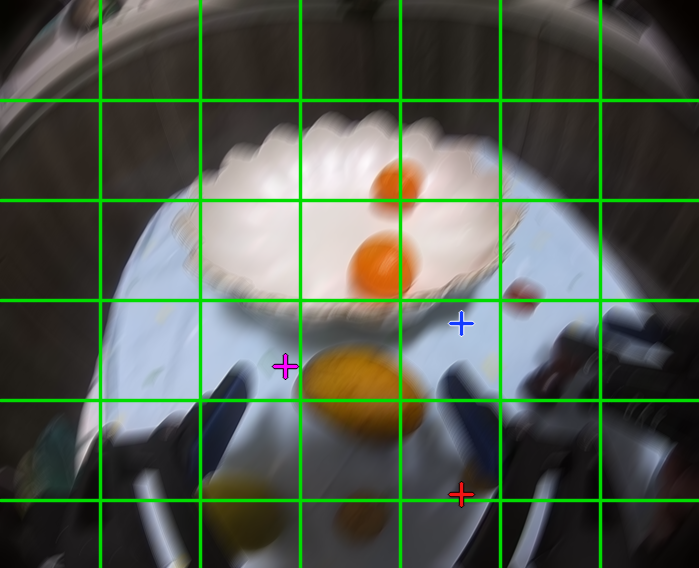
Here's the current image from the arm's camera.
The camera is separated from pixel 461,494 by 4.2 inches.
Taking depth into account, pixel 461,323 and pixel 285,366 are 5.0 inches apart.
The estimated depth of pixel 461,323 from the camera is 7.2 inches.
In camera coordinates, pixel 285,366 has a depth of 6.7 inches.
